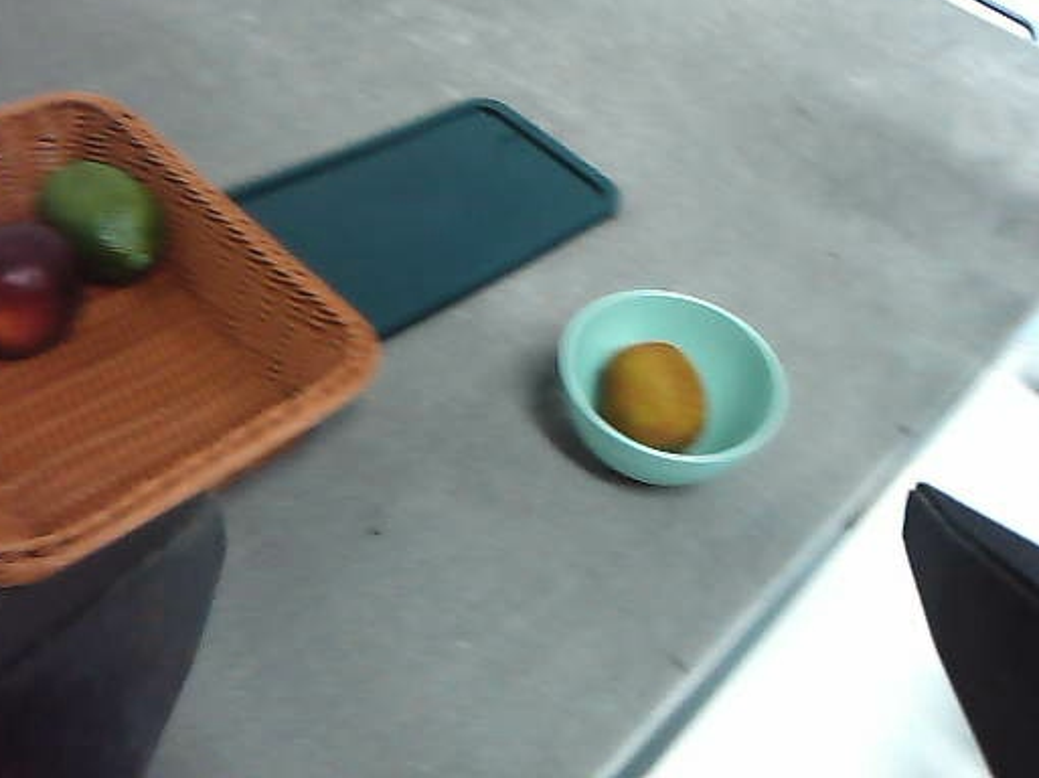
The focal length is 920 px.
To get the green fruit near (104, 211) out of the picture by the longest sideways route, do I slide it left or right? right
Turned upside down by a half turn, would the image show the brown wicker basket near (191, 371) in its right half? yes
